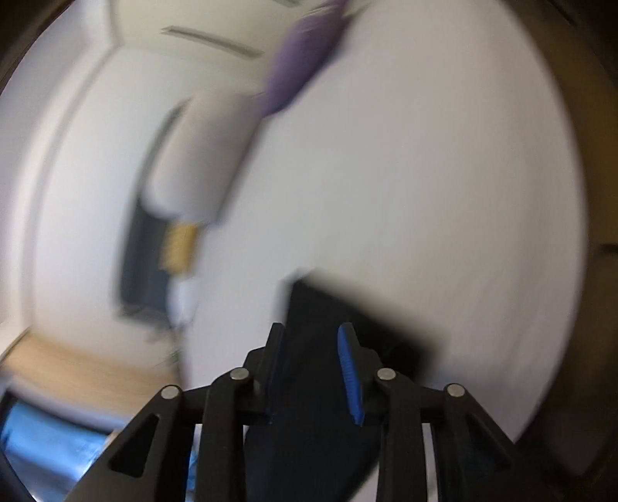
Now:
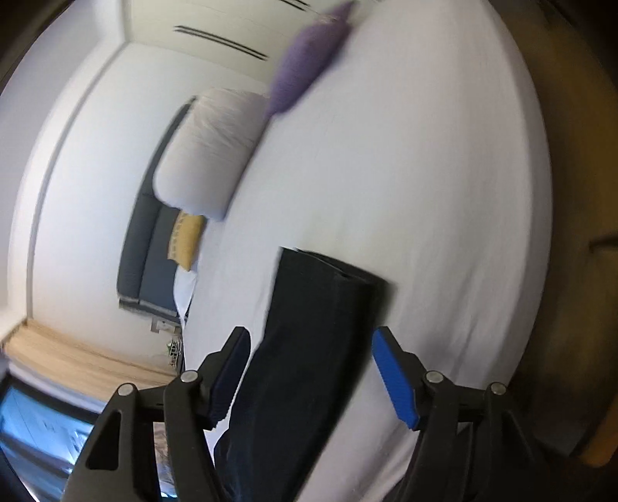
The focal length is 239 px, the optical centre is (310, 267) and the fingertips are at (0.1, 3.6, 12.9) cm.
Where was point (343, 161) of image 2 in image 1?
[352, 168]
